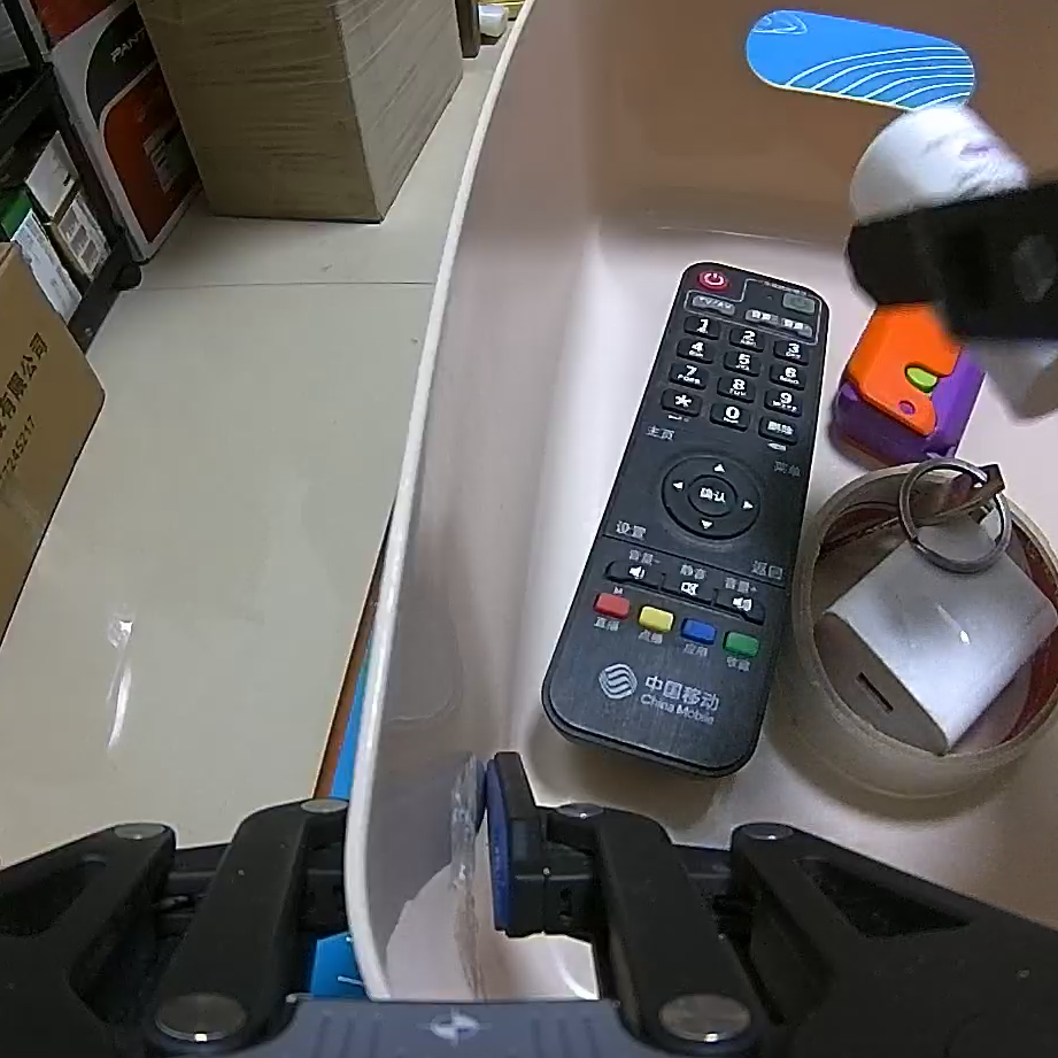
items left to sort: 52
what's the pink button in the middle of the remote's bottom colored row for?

there's no pink button in that row, just red, yellow, blue and green ones.

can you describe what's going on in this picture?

a black gripper is straddling the side wall of a pale plastic bin with a few small things inside, like a remote, a roll of clear tape and an orange and purple item. another dark gripper part near the right edge is by a blurry white object. outside the bin there's a shiny tiled floor with cardboard boxes and a shelf.

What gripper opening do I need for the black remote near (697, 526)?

4.8 cm

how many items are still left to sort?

52 items

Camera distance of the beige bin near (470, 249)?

13.0 cm

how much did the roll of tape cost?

can't tell from a photo

